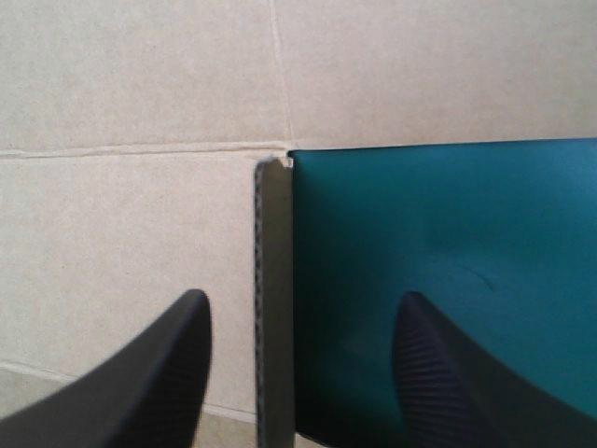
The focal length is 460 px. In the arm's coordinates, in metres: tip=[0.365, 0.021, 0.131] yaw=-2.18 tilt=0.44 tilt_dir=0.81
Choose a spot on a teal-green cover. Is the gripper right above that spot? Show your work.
Teal-green cover: at (448, 233)
Going straight down, the gripper lands at: (358, 257)
Error right in the picture ≈ 0.029 m
Error up in the picture ≈ 0.014 m
Picture right, in the arm's axes = (cos(yaw), sin(yaw)) = (cos(-2.18), sin(-2.18)) = (-0.572, -0.820)
Picture up, in the arm's axes = (-sin(yaw), cos(yaw)) = (0.820, -0.572)
Move = error right × picture right + error up × picture up = 0.029 × (-0.572, -0.820) + 0.014 × (0.820, -0.572) = (-0.005, -0.032) m
New position = tip + move = (0.365, 0.021) + (-0.005, -0.032) = (0.360, -0.011) m
Distance to move = √((-0.005)² + (-0.032)²) = 0.032 m
Lined up (within 0.02 m)? 0.032 ≥ 0.02, so no
